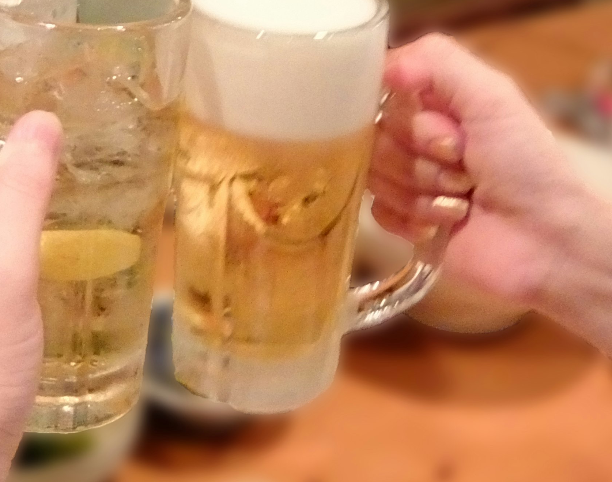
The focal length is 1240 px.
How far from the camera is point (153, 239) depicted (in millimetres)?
612

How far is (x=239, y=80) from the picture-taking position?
0.58m

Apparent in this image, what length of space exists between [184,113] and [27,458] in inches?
25.0

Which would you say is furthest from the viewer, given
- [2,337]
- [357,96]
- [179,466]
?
[179,466]

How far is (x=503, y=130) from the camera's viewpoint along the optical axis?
70 centimetres

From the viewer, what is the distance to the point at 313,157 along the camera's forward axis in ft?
1.96

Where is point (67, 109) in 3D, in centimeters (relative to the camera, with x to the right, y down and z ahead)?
(-11, -6, 56)

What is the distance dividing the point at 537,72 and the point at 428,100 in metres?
1.25

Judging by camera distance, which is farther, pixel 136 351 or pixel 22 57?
pixel 136 351

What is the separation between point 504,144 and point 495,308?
0.12 m

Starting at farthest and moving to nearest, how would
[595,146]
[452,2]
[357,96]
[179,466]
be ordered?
[452,2]
[595,146]
[179,466]
[357,96]

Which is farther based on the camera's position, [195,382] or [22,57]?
[195,382]

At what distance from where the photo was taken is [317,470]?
1239 mm

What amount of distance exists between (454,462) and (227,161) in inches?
28.8

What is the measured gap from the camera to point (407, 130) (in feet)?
2.38

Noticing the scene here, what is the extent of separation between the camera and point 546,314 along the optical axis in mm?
763

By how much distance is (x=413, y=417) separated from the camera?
51.5 inches

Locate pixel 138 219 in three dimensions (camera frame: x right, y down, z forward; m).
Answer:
(-0.08, -0.01, 0.60)

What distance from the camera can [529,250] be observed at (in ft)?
2.39

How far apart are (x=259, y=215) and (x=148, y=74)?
3.7 inches

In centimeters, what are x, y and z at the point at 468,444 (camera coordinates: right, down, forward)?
(16, 20, 128)

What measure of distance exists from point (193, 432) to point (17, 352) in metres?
0.75

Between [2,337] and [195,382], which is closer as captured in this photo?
[2,337]
